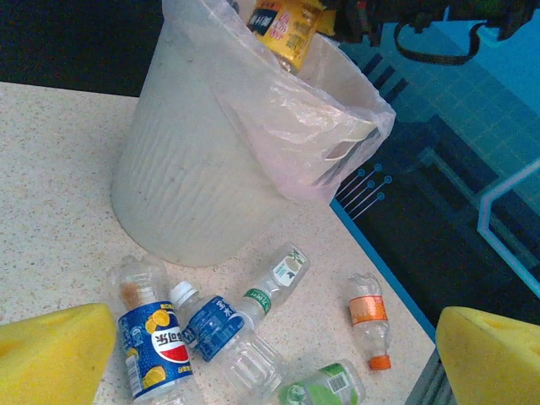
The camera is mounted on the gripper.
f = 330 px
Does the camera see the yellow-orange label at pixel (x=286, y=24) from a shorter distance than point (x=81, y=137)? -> Yes
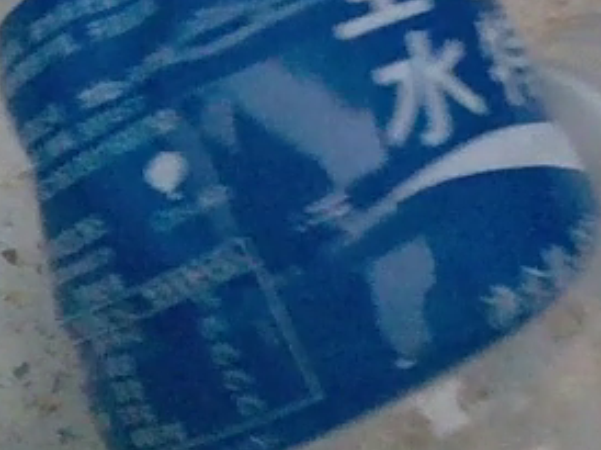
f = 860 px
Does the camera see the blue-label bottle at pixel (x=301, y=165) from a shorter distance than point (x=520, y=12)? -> Yes
